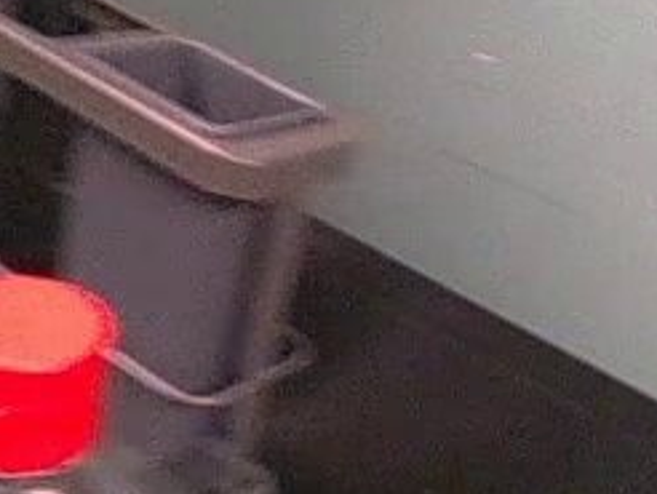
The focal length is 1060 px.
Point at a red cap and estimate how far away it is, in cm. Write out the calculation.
Pixel: (14, 343)
Edges: (17, 276), (17, 471)
Apparent size = 471 - 276 = 195 px
Real size ~ 3.3 cm
Distance from the camera = focal length * real size / apparent size = 1060 * 3.3 / 195 = 17.9 cm
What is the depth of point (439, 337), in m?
0.541
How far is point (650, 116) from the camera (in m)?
0.802
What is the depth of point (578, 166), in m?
0.848
